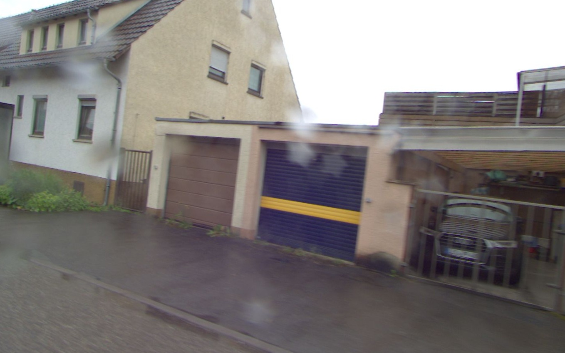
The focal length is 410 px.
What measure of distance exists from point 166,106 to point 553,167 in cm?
1112

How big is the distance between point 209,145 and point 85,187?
4923 millimetres

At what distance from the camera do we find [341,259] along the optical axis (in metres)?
8.20

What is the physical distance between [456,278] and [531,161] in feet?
14.0

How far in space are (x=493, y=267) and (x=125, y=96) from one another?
32.6 ft

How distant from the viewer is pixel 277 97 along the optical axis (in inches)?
703

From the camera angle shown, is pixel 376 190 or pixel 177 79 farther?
pixel 177 79

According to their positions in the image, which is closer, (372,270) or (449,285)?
(449,285)

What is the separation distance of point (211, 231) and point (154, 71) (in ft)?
18.2

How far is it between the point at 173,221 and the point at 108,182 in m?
2.75

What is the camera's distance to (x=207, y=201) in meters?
10.1

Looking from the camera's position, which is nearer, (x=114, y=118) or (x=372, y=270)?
(x=372, y=270)

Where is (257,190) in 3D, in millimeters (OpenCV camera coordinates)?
(-567, 299, 9108)

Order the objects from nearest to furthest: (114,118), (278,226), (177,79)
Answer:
(278,226) < (114,118) < (177,79)

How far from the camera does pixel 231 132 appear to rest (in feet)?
31.1

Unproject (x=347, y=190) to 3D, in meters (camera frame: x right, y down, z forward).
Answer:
(1.28, 0.27, 8.21)

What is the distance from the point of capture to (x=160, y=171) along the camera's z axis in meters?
10.6

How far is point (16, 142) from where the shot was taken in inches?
590

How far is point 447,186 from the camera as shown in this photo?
464 inches

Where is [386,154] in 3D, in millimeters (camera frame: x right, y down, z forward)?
(1891, -381, 7593)

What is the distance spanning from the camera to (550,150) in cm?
649

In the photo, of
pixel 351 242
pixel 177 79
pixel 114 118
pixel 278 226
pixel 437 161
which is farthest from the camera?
pixel 177 79

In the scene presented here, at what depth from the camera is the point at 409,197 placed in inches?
289
